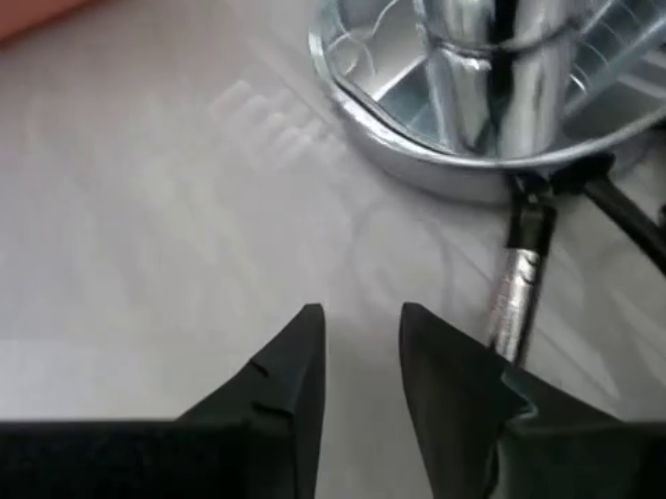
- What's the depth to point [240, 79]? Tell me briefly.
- It's about 0.148 m away.
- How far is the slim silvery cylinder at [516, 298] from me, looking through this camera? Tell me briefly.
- It's 0.102 m away.
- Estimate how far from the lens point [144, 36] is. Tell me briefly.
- 0.163 m from the camera.
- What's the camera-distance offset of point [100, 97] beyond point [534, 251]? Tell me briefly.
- Point [100, 97] is farther by 0.057 m.
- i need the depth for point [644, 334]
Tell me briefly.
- The depth is 0.101 m.
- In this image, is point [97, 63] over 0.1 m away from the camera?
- yes
